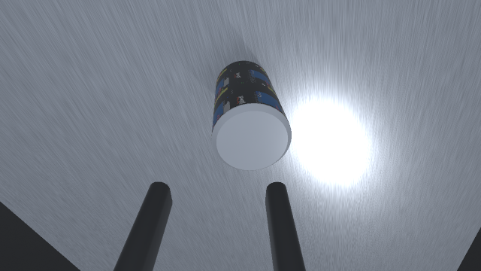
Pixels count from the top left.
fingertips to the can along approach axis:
6.6 centimeters
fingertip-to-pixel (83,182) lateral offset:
22.8 centimeters to the left
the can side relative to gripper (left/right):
right
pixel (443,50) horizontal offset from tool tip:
25.6 centimeters to the right
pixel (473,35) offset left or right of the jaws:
28.3 centimeters to the right
